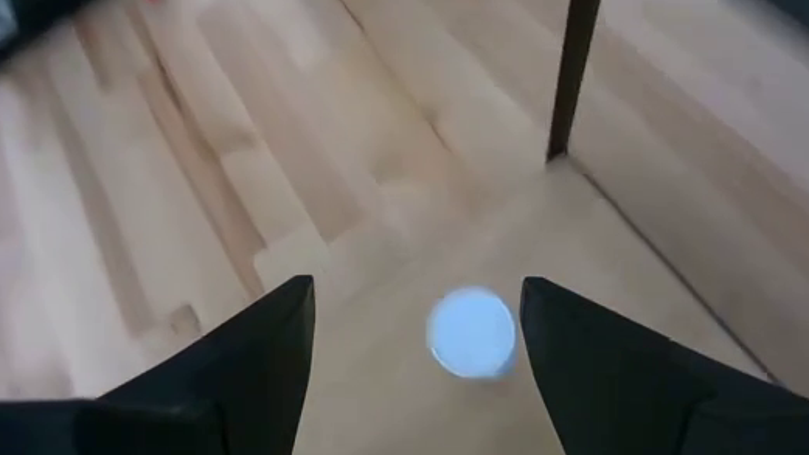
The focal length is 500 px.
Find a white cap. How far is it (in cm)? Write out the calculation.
Position in the image: (471, 322)
Edges: (472, 288), (472, 378)
Size in pixels = 378 - 288 = 90 px
Physical size ≈ 2.6 cm
Distance = focal length · physical size / size in pixels = 500 · 2.6 / 90 = 14.4 cm
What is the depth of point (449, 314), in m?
0.151
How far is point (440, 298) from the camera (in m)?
0.217
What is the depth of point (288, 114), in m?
0.325
